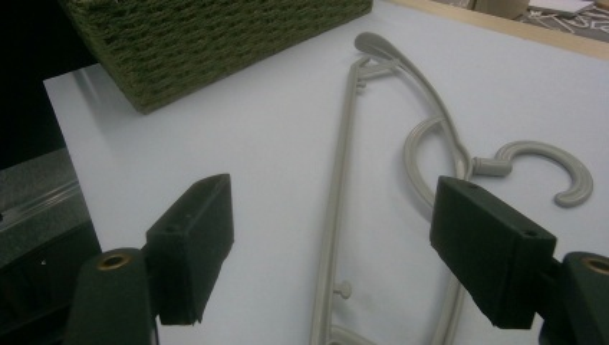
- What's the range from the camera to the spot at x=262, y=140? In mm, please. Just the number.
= 301
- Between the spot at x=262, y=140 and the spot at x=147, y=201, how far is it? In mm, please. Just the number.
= 114
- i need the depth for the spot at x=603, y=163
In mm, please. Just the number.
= 242
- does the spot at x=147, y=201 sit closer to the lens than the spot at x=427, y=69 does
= yep
